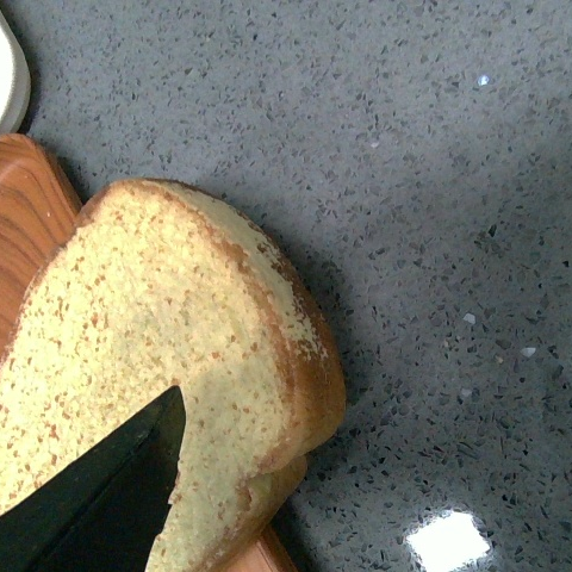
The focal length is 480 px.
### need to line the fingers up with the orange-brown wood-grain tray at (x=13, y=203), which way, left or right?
left

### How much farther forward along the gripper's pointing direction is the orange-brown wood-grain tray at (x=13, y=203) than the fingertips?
roughly 4.9 inches

